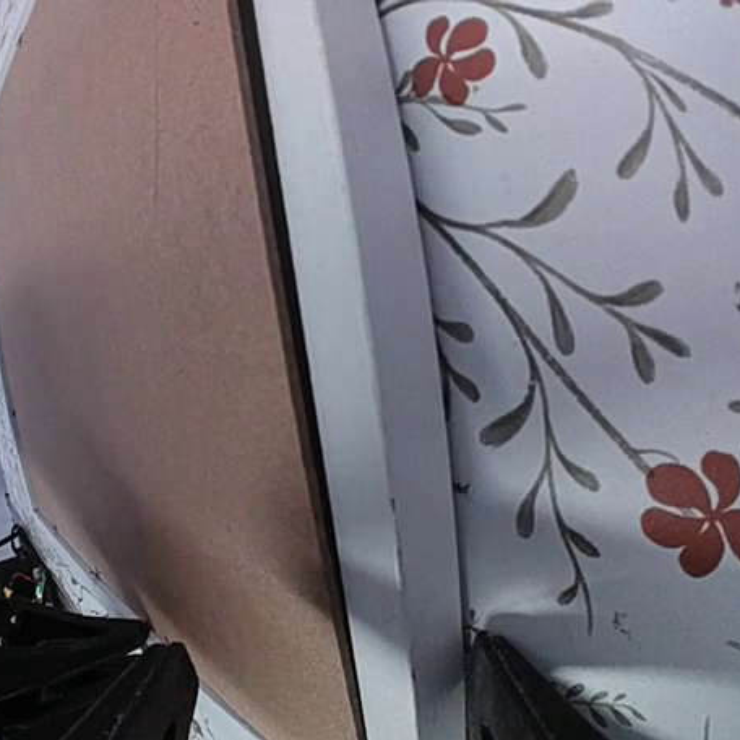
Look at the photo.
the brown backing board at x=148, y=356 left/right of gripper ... left
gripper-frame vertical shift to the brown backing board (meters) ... up: 0.029
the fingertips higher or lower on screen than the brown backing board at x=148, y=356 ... lower
